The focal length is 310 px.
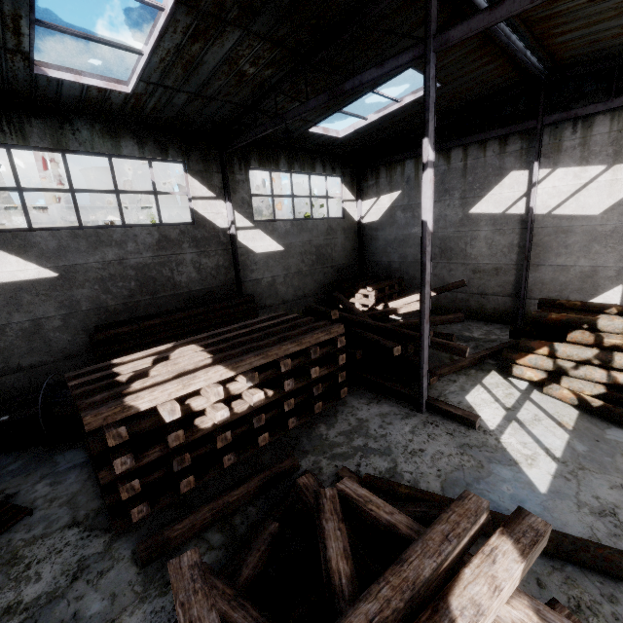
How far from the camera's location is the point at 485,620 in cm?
199

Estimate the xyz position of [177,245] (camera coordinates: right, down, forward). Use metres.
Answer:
(-4.62, -2.27, 10.75)

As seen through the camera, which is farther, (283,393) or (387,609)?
(283,393)

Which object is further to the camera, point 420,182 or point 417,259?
point 417,259

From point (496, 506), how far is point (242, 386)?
465 cm

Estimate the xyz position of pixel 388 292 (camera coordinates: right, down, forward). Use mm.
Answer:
(3639, -893, 14648)

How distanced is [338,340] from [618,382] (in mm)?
6289

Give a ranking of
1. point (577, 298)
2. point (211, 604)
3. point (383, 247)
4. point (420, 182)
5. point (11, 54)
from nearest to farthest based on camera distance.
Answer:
point (211, 604) < point (11, 54) < point (577, 298) < point (420, 182) < point (383, 247)

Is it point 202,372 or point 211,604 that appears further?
point 202,372

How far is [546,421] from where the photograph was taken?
6707 millimetres

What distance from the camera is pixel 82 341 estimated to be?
927 cm

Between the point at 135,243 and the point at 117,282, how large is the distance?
135 cm

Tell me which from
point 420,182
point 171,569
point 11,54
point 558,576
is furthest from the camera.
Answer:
point 420,182

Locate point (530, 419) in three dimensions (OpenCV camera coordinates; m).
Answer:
(4.78, 2.35, 6.81)

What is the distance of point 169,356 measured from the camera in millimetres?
6457

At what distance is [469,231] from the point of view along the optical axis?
42.9 feet

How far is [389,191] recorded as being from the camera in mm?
15352

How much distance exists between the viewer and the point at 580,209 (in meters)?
10.4

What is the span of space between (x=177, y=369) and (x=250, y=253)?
7.84 meters

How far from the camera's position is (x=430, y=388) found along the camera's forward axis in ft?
27.3

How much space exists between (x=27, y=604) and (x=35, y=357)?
6640mm

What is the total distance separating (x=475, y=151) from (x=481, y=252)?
3966mm

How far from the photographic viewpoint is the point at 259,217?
42375mm
